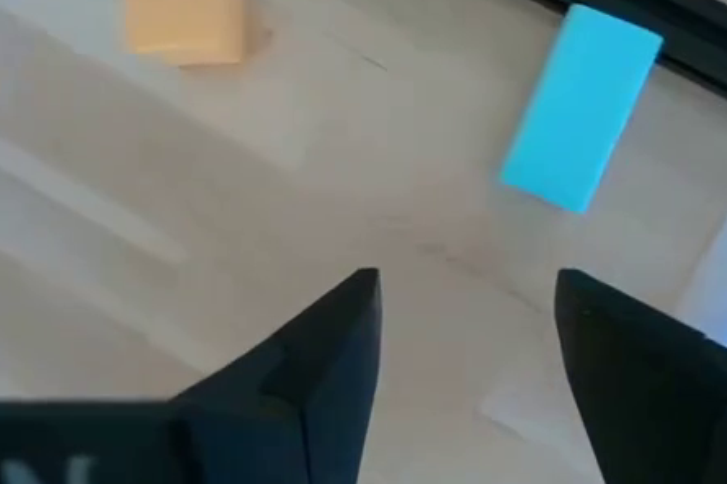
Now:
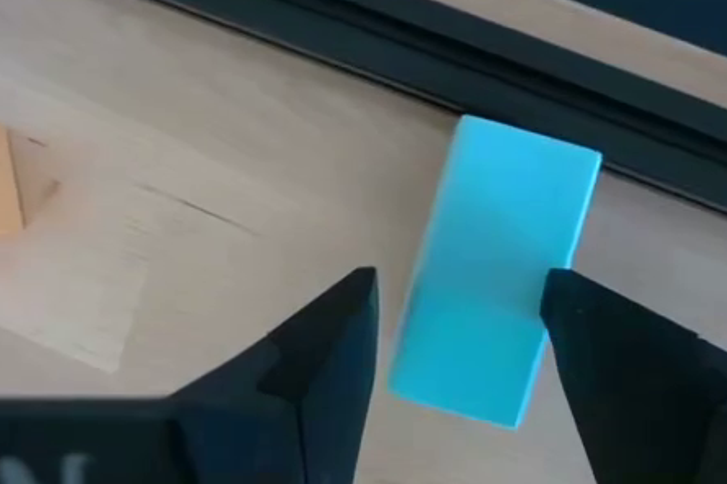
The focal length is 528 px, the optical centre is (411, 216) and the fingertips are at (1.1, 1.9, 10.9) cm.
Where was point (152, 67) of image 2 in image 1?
out of view
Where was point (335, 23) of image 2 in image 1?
out of view
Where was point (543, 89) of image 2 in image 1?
out of view
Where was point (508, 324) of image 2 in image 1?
[586, 144]
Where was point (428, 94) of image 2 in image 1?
out of view
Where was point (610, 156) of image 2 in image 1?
[667, 43]
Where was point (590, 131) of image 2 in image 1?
[657, 23]
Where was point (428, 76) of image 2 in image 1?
out of view
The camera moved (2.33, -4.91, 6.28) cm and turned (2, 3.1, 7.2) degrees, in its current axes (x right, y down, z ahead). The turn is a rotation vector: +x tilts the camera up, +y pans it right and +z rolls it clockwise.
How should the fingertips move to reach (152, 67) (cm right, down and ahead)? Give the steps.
Same point in image 1: out of view, so can't triangulate
Depth ~ 14.1 cm
Right of the camera = (x - centre x) * depth / focal length = (152 - 411) * 14.1 / 528 = -6.9 cm
Down from the camera = (y - centre y) * depth / focal length = (67 - 216) * 14.1 / 528 = -4.0 cm
Offset = (right, down, depth) - fingertips = (-6.9, -4.0, 14.1) - (1.1, 1.9, 10.9) = (-8.0, -5.9, 3.2) cm
Is that point where the fingertips would close? no
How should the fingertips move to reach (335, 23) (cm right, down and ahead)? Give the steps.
Same point in image 1: out of view, so can't triangulate
Depth ~ 13.0 cm
Right of the camera = (x - centre x) * depth / focal length = (335 - 411) * 13.0 / 528 = -1.9 cm
Down from the camera = (y - centre y) * depth / focal length = (23 - 216) * 13.0 / 528 = -4.8 cm
Offset = (right, down, depth) - fingertips = (-1.9, -4.8, 13.0) - (1.1, 1.9, 10.9) = (-3.0, -6.7, 2.1) cm
Is that point where the fingertips would close? no
